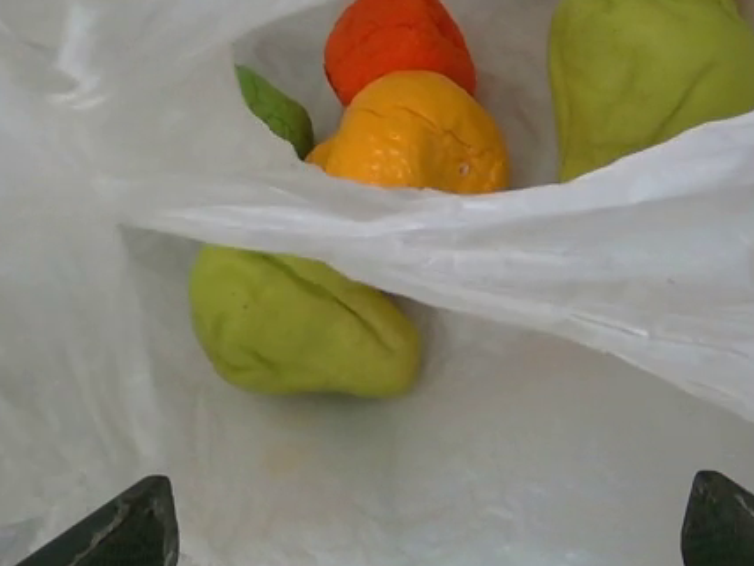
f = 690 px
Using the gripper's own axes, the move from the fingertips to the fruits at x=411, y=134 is 0.6 cm left, 1.0 cm up and 15.0 cm forward.
